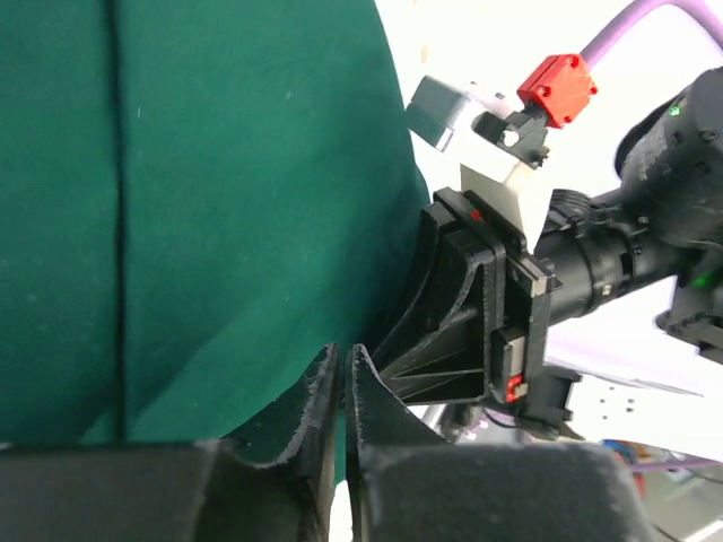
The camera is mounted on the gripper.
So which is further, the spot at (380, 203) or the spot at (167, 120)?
the spot at (380, 203)
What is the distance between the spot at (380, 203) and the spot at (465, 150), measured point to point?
approximately 8.1 cm
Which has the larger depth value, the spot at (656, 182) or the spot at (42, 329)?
the spot at (656, 182)
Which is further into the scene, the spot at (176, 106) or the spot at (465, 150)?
the spot at (465, 150)
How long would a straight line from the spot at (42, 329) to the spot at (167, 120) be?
approximately 7.0 cm
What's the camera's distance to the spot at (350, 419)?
approximately 8.8 cm
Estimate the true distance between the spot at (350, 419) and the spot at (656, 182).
approximately 18.0 cm
